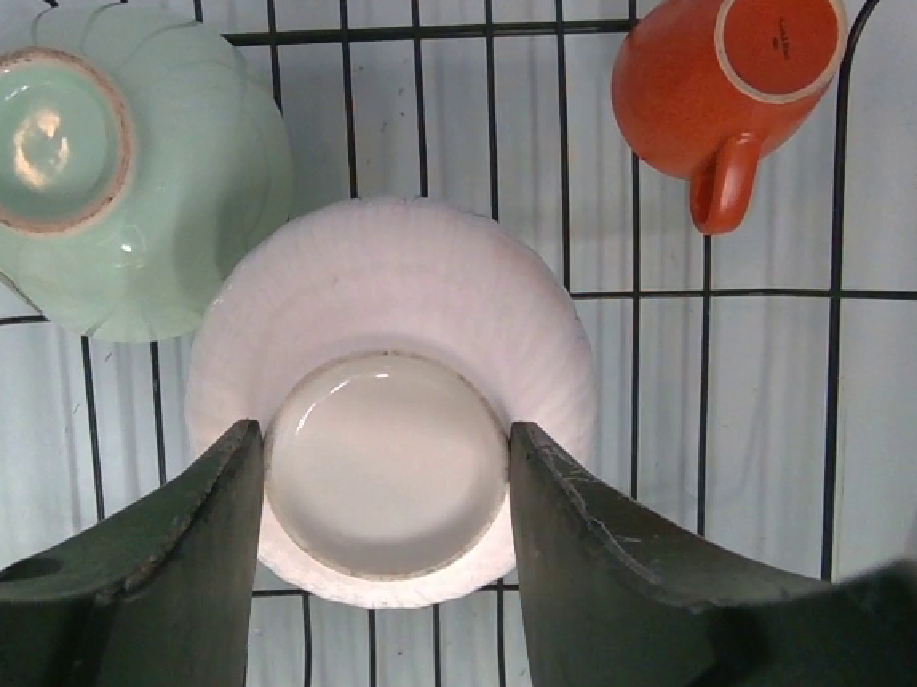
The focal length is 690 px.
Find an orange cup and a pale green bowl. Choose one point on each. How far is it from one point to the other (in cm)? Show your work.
Orange cup: at (713, 66), depth ≈ 19.5 cm
Pale green bowl: at (122, 178), depth ≈ 19.1 cm
Offset in the image plane ≈ 17.1 cm
Depth offset = 19.5 − 19.1 = 0.4 cm
Total distance = √(offset in the image plane² + depth offset²) = √(17.1² + 0.4²) = 17.1 cm
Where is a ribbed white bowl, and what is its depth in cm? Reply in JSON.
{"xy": [390, 289], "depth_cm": 15.0}
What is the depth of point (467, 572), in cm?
16.1
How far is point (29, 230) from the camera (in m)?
0.19
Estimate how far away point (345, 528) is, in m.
0.14
